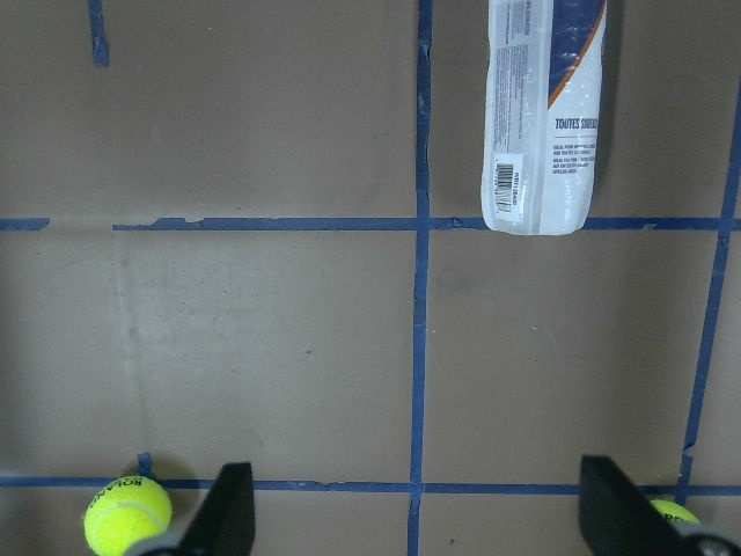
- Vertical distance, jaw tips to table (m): 0.284
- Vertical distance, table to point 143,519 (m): 0.052
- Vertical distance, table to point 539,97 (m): 0.071
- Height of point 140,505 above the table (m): 0.047
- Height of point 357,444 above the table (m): 0.000
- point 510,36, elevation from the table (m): 0.062
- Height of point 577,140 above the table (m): 0.070
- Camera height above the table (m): 0.424
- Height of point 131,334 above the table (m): 0.000
